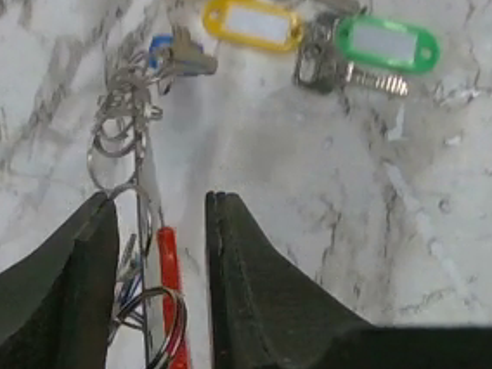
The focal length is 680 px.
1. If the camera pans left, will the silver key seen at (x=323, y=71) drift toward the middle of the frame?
no
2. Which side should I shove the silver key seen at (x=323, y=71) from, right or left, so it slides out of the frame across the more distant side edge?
right
